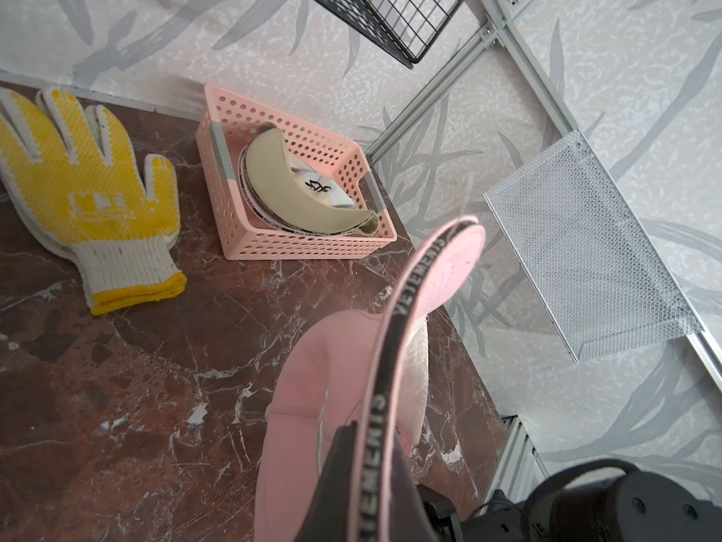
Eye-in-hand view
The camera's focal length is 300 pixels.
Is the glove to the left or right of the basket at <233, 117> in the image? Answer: Left.
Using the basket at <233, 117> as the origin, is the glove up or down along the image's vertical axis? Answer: Down.
